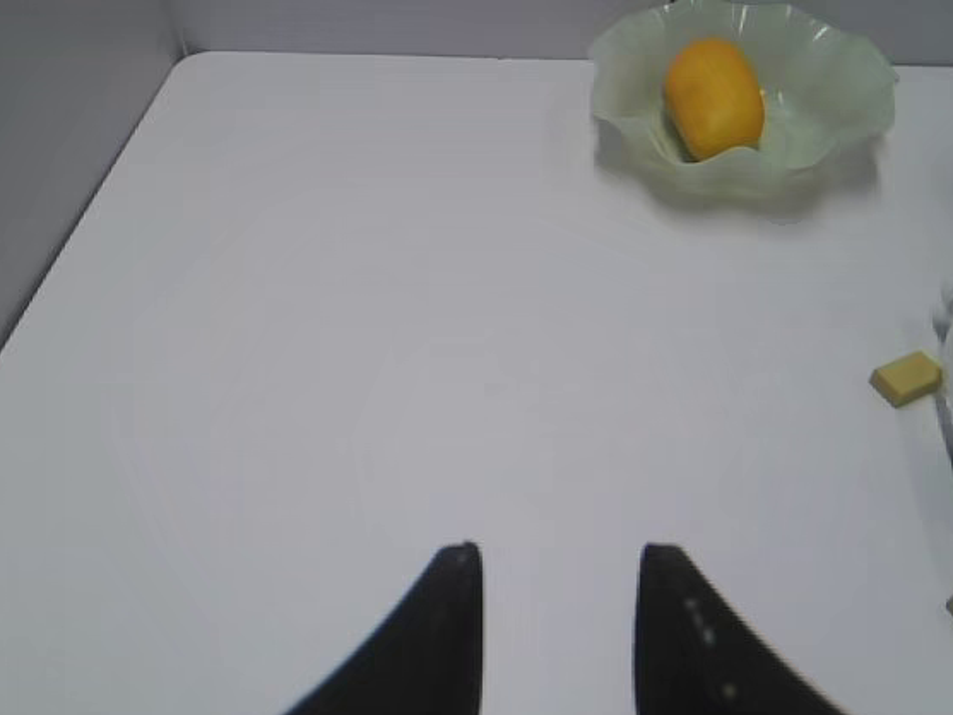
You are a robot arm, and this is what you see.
Can I get the width of the yellow mango seen at <712, 86>?
A) 6.1 centimeters
B) 3.8 centimeters
C) 2.4 centimeters
D) 9.7 centimeters

A

what is distance of the yellow mango seen at <712, 86> to the camera
A) 28.4 centimeters
B) 56.3 centimeters

B

